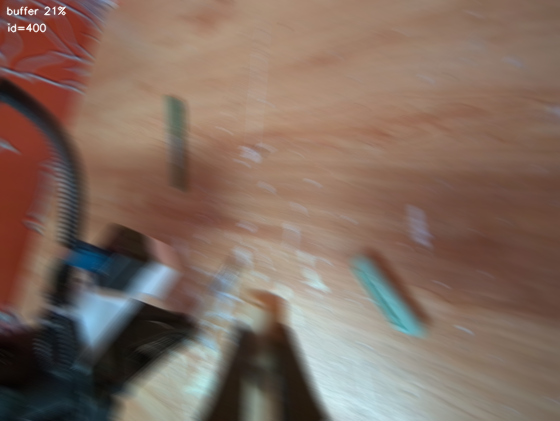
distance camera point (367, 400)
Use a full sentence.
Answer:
The range from the camera to point (367, 400) is 181mm.
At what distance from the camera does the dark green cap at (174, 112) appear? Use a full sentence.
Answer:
Seen from the camera, the dark green cap at (174, 112) lies at a depth of 330mm.
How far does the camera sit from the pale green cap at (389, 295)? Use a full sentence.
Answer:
The pale green cap at (389, 295) has a depth from the camera of 177mm.
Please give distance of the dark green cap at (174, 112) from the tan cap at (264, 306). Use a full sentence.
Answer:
A string stretched from the dark green cap at (174, 112) to the tan cap at (264, 306) would measure 332mm.
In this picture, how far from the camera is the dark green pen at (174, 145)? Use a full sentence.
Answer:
The depth of the dark green pen at (174, 145) is 316mm.
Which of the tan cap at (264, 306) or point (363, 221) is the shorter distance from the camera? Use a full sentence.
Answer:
Checking the tan cap at (264, 306) against point (363, 221), the one with less depth is the tan cap at (264, 306).
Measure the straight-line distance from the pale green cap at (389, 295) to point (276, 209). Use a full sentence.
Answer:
The real-world distance between the pale green cap at (389, 295) and point (276, 209) is approximately 119mm.
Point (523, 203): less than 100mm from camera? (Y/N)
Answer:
N.
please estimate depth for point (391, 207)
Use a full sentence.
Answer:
Point (391, 207) is at a depth of 196mm.
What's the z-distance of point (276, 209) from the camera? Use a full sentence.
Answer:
As far as I can tell, point (276, 209) is 241mm from the camera.
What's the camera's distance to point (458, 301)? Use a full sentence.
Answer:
Point (458, 301) lies at roughly 169mm from the camera.
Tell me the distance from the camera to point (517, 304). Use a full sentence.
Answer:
The camera is separated from point (517, 304) by 157mm.
